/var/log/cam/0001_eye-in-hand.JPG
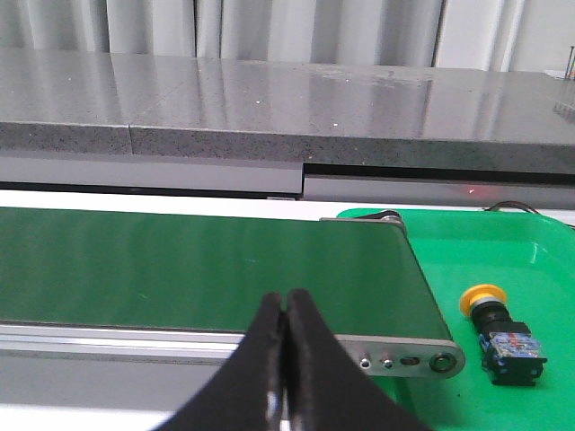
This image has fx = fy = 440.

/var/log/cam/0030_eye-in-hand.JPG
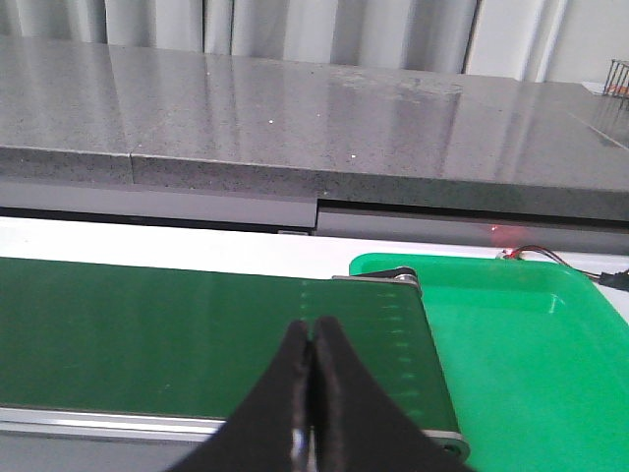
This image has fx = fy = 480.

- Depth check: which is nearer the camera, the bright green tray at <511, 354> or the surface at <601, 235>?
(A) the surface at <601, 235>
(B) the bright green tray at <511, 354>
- (B) the bright green tray at <511, 354>
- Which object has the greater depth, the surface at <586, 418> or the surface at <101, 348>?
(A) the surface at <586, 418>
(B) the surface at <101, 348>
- (A) the surface at <586, 418>
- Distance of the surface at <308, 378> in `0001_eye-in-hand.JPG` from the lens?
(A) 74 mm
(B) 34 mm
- (A) 74 mm
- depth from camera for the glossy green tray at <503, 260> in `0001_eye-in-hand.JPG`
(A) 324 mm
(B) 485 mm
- (B) 485 mm
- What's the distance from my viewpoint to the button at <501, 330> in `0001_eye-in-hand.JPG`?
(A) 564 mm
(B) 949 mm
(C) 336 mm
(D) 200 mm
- (C) 336 mm
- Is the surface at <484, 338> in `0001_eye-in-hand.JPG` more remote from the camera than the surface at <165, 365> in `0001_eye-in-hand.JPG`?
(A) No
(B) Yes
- (B) Yes
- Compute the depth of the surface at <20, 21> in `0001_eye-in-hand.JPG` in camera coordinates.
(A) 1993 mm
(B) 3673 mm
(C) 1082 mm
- (C) 1082 mm
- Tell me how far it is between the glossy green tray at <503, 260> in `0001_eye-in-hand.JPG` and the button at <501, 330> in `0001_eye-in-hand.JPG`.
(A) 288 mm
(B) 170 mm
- (B) 170 mm
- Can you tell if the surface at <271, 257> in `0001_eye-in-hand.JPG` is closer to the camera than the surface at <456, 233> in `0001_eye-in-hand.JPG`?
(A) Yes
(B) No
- (A) Yes
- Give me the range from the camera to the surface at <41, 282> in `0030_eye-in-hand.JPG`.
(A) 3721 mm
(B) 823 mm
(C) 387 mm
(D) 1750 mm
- (C) 387 mm
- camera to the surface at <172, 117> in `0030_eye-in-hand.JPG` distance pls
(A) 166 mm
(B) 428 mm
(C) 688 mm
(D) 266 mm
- (C) 688 mm
